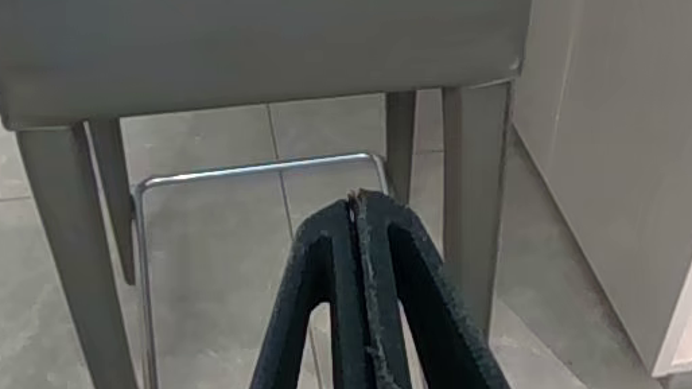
Compute the norm of the vector from the spot at pixel column 587, row 337 to the spot at pixel column 624, row 283. Give it in meters. -> Roughly 0.144 meters.
how far past the spot at pixel column 656, row 381 is the spot at pixel column 168, row 128, depth-wise
Give it in meters. -> Just about 0.437 meters.
How far is the spot at pixel column 626, row 296 from me, looking through this camera? Give it in meters. -> About 0.996 meters from the camera.
Which of the spot at pixel column 512, row 257 and the spot at pixel column 624, row 283 is at the front, depth-wise? -> The spot at pixel column 624, row 283, by the look of it.
